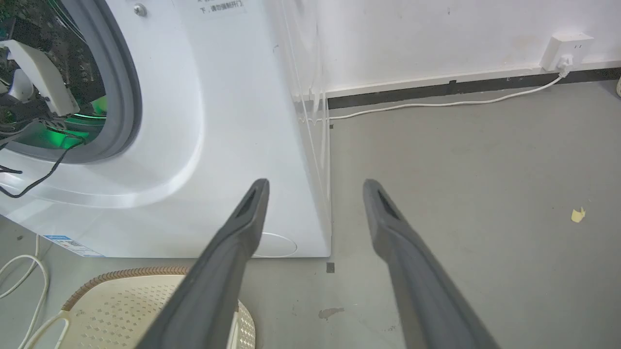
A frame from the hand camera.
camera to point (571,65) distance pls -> About 62.0 centimeters
